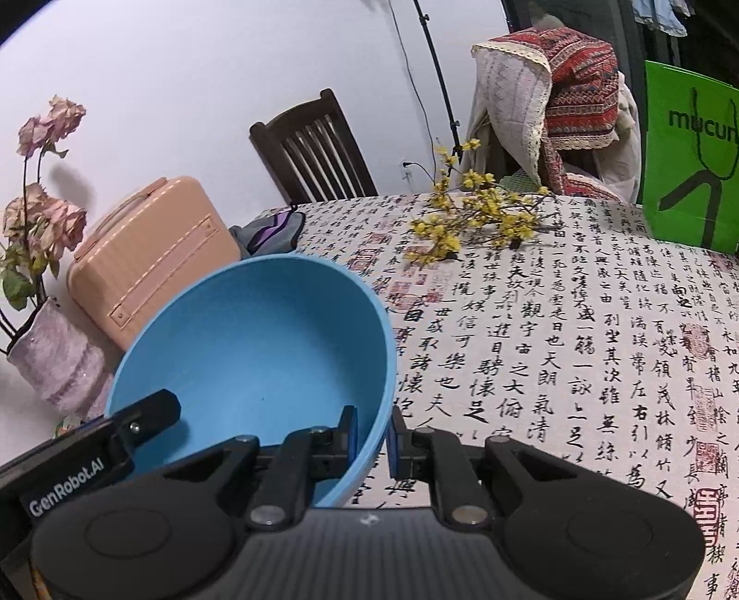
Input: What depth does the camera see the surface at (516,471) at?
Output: 69 mm.
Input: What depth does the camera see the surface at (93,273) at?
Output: 404 mm.
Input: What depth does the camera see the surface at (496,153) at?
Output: 1020 mm.
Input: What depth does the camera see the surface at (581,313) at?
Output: 353 mm.
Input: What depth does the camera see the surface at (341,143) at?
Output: 1087 mm.
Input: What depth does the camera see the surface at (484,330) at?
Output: 384 mm.
